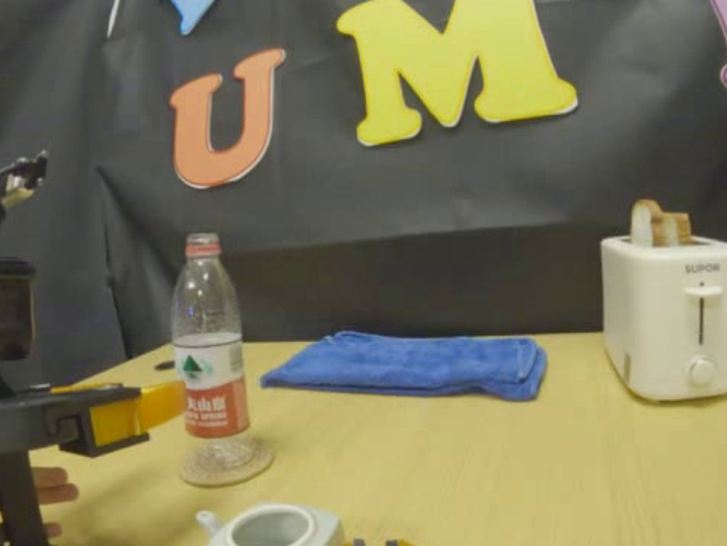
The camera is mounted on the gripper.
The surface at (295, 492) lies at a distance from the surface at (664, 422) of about 32.6 centimeters.
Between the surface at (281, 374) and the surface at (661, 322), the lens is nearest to the surface at (661, 322).
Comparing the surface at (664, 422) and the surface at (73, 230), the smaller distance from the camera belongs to the surface at (664, 422).
